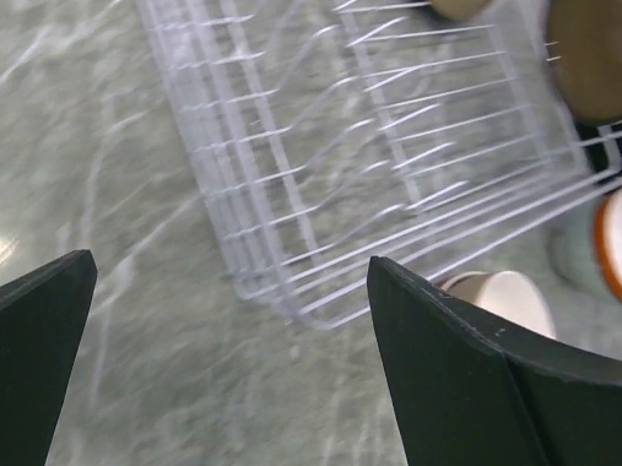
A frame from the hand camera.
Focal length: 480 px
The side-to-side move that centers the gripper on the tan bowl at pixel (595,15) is 22.3 cm right.
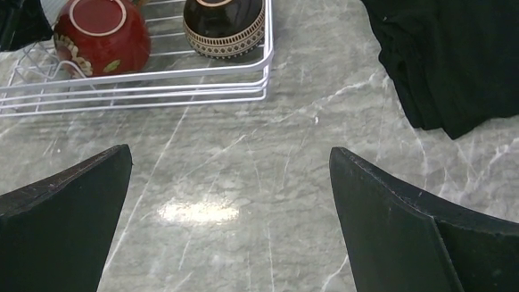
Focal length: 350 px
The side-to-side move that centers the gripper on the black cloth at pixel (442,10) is 23.1 cm right.
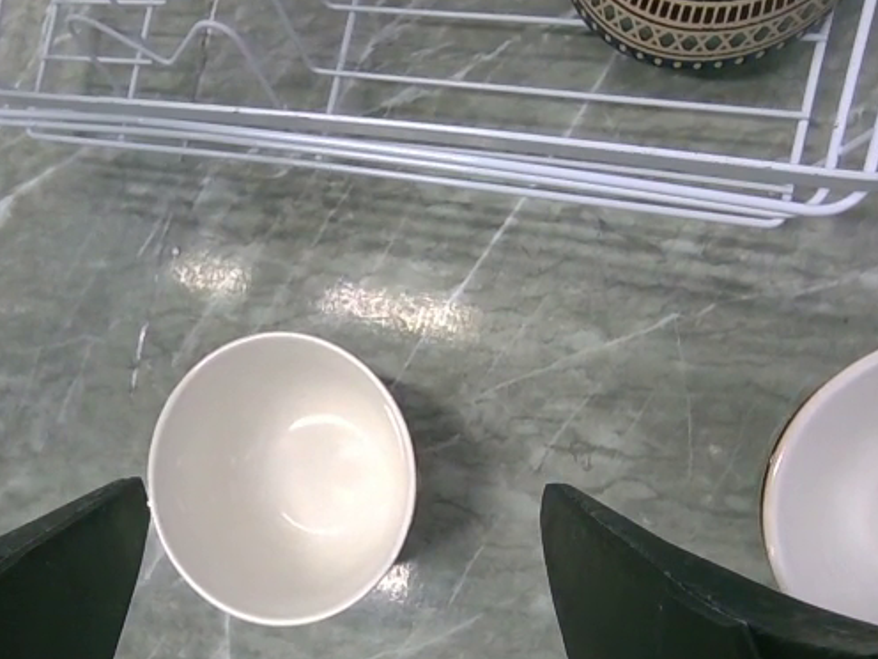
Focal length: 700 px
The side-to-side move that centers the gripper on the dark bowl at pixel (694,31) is 12.4 cm right.
